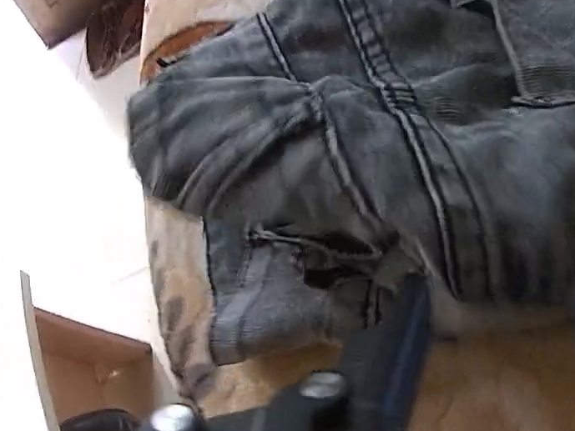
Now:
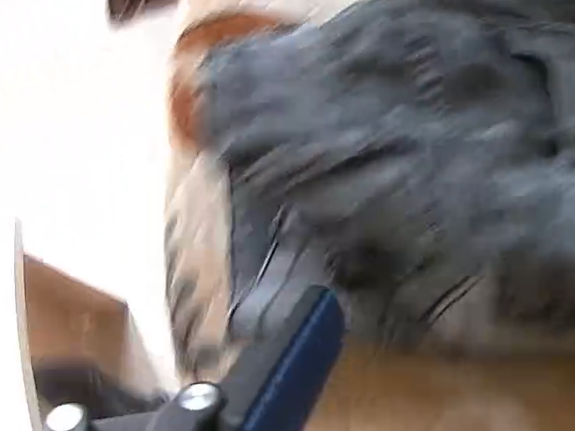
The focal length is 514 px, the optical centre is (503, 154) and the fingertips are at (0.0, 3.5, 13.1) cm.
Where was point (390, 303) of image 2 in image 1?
[371, 289]
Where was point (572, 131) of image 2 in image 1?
[526, 68]
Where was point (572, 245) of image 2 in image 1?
[532, 193]
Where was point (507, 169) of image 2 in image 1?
[460, 120]
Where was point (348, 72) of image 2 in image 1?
[290, 52]
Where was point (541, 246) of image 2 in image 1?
[496, 199]
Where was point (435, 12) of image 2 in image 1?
out of view
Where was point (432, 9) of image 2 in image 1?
out of view
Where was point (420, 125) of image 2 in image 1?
[355, 90]
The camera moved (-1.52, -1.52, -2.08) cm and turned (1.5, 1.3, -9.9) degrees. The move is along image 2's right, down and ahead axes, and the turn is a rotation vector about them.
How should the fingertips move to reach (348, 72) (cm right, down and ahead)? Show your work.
Same point in image 1: (290, 52)
Lens distortion: too large to triangulate
Estimated depth: about 22.1 cm
Right of the camera: about -7.0 cm
Down from the camera: about -3.7 cm
Offset = (right, down, depth) - fingertips = (-7.0, -3.7, 22.1) - (0.0, 3.5, 13.1) = (-7.0, -7.2, 9.0) cm
Between the fingers? no
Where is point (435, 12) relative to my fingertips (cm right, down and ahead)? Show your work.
Same point in image 1: out of view, so can't triangulate
Estimated depth: about 25.0 cm
Right of the camera: about -3.4 cm
Down from the camera: about -7.2 cm
Offset = (right, down, depth) - fingertips = (-3.4, -7.2, 25.0) - (0.0, 3.5, 13.1) = (-3.4, -10.7, 11.9) cm
Between the fingers? no
